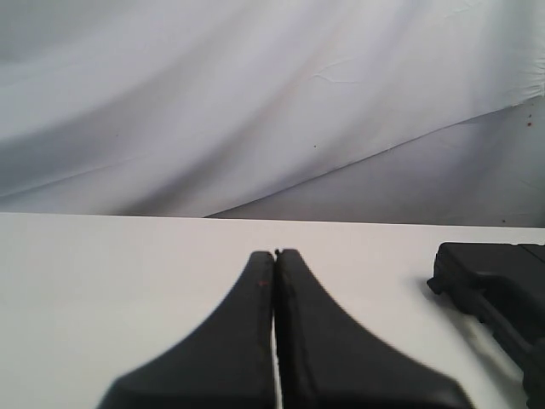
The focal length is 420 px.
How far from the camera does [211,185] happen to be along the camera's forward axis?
36.79 inches

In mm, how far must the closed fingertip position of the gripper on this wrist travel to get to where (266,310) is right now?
37

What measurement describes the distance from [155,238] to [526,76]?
817 mm

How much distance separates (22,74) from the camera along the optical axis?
0.789 m

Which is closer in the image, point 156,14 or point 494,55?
point 156,14

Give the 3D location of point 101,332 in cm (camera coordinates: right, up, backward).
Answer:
(-17.4, -15.1, -43.6)

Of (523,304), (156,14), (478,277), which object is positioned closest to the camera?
(523,304)

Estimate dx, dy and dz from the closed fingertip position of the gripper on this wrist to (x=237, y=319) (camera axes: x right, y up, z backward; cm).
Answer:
(-0.8, 0.7, 4.1)

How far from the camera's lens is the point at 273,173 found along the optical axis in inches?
37.10

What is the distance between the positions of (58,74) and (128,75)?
4.97 inches

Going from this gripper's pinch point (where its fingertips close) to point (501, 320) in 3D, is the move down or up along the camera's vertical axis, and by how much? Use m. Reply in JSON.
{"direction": "down", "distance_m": 0.104}

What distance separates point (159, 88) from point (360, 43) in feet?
1.349

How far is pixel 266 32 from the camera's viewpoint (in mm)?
818

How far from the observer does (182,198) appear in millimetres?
936

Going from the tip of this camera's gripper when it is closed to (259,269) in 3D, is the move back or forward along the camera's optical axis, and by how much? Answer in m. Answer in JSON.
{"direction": "back", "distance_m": 0.018}

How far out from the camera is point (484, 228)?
0.728m

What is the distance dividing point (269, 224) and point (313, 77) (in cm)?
34.4

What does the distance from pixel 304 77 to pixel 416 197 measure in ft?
1.342

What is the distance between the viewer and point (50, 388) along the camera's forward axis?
14.44 inches

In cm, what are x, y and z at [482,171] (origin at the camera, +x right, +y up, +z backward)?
(49.7, 3.3, -99.5)

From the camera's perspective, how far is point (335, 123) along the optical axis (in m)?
0.911

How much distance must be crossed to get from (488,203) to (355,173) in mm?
349

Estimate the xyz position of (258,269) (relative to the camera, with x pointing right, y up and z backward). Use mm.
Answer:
(-3, -20, -102)

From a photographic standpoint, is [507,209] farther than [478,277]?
Yes

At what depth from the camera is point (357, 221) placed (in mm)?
1034

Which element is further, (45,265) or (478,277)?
(45,265)

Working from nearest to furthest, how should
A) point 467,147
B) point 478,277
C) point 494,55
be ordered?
point 478,277, point 494,55, point 467,147
